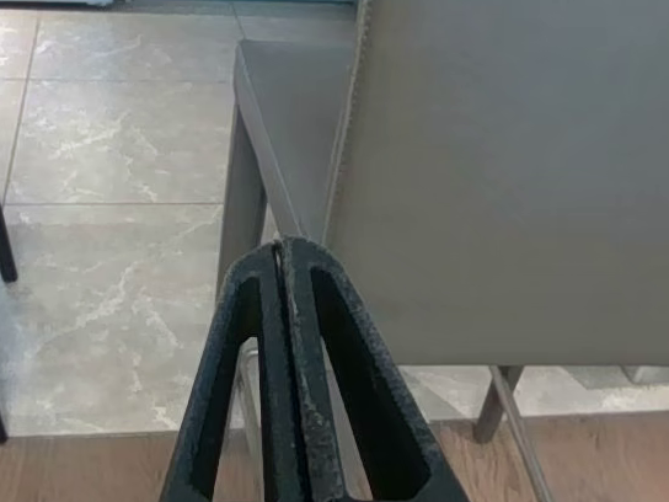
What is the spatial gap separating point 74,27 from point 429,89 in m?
2.184

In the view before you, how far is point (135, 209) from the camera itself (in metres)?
1.573

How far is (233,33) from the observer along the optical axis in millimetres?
2437

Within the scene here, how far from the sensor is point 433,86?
0.389m

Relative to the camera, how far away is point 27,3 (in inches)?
94.79

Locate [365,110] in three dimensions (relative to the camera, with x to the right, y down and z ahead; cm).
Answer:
(1.4, -6.7, 39.0)

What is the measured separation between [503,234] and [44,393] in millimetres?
888

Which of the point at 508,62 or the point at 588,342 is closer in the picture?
the point at 508,62

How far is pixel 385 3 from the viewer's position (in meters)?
0.363

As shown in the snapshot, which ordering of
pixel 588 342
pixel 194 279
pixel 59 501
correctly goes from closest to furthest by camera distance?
pixel 588 342 → pixel 59 501 → pixel 194 279

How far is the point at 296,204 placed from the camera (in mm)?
537

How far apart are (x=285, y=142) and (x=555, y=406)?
2.750 feet

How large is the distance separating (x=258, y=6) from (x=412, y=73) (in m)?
2.393

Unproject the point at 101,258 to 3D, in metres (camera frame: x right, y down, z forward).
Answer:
(-0.431, 0.014, 1.423)

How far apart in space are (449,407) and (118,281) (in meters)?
0.604

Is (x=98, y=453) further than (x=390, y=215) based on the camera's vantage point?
Yes

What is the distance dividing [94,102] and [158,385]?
3.287 ft

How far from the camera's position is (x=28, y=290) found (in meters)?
1.316

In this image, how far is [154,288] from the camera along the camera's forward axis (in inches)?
54.03

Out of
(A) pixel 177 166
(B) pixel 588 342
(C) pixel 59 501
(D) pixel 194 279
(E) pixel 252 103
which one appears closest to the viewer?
(B) pixel 588 342

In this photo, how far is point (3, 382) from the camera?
1135 millimetres

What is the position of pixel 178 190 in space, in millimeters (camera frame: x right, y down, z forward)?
(-331, -129, 1660)

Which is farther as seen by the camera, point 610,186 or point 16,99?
point 16,99
